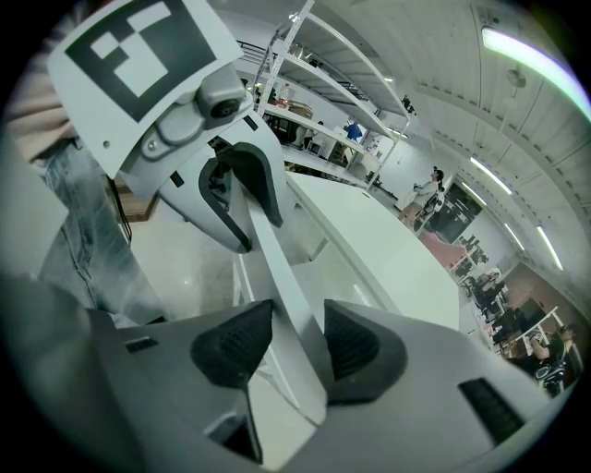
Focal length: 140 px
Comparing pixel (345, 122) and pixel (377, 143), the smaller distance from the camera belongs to pixel (377, 143).
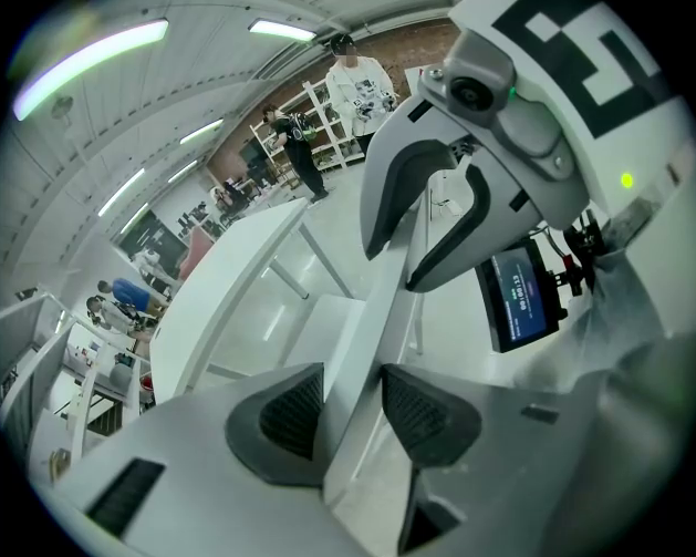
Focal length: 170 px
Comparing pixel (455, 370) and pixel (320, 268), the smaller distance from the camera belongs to pixel (455, 370).
